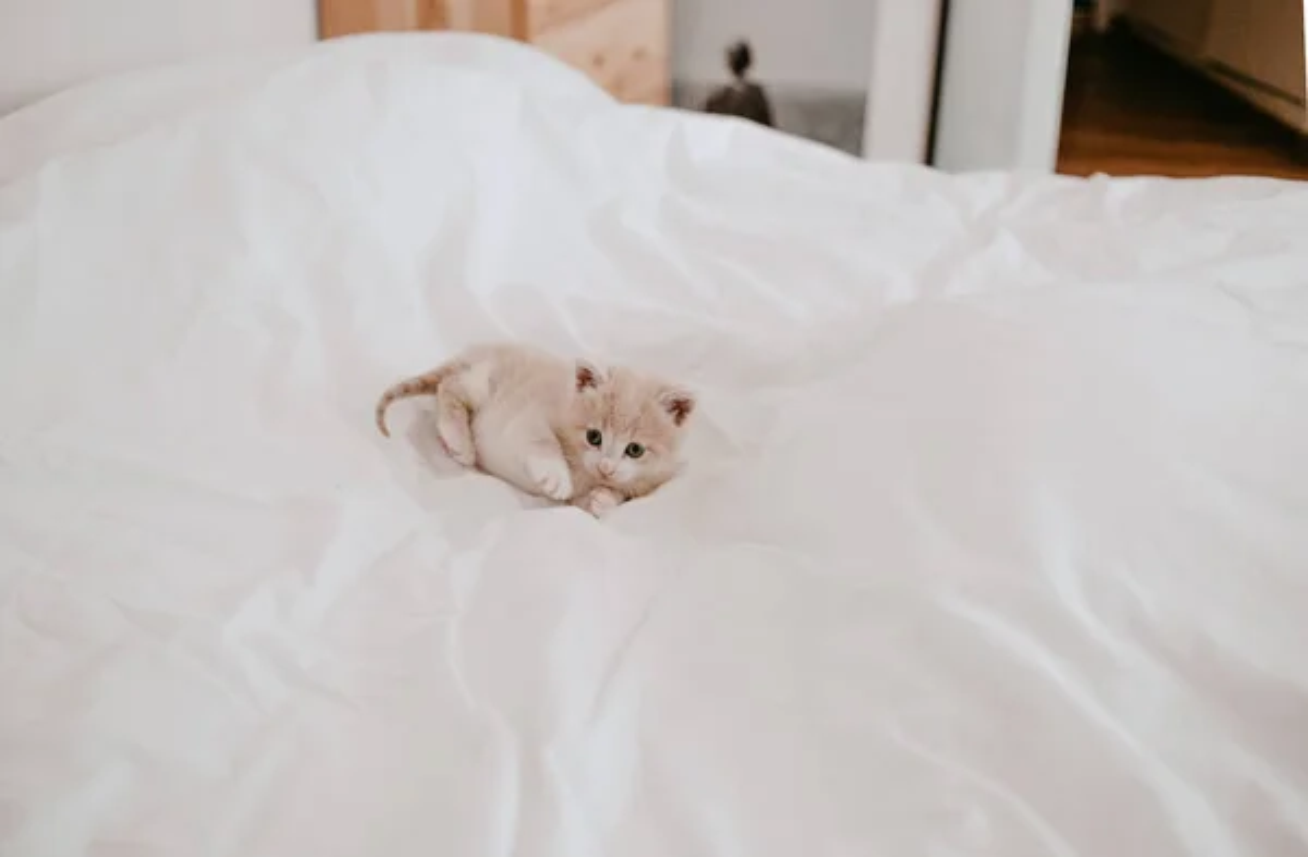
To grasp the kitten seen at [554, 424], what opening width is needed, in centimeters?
Something like 8.6 centimeters.
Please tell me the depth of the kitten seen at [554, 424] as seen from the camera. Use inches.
The camera is 48.1 inches from the kitten seen at [554, 424].
